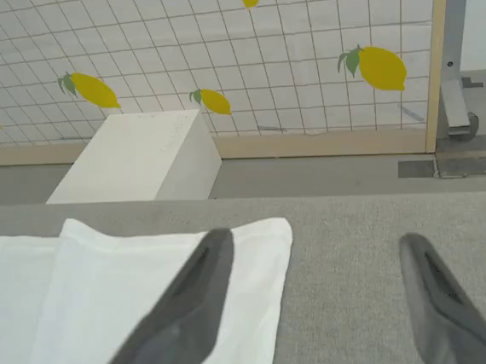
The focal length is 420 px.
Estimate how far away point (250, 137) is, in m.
0.917
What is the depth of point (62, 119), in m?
0.968
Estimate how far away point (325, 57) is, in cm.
74.5
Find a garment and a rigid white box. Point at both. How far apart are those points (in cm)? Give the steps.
Garment: at (11, 342), depth ≈ 28.6 cm
Rigid white box: at (138, 157), depth ≈ 80.6 cm
Offset across the image ≈ 21.5 cm
Depth offset = 80.6 − 28.6 = 52.0 cm
Total distance = √(offset across the image² + depth offset²) = √(21.5² + 52.0²) = 56.3 cm
